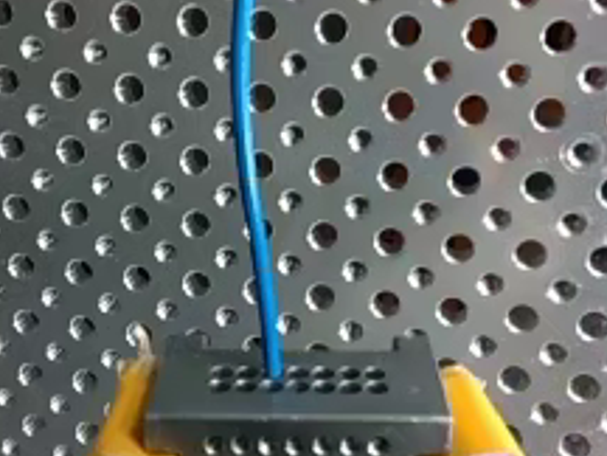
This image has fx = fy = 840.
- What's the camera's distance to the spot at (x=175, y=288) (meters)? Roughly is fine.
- Looks like 0.27 meters.
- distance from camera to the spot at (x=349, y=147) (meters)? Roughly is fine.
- It's roughly 0.25 meters from the lens.
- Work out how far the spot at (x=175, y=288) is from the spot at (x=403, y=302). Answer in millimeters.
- It's about 73 millimeters.
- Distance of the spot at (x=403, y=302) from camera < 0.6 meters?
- yes
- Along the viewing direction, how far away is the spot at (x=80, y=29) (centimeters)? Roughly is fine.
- About 25 centimeters.
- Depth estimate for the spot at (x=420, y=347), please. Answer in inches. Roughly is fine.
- It's about 5 inches away.
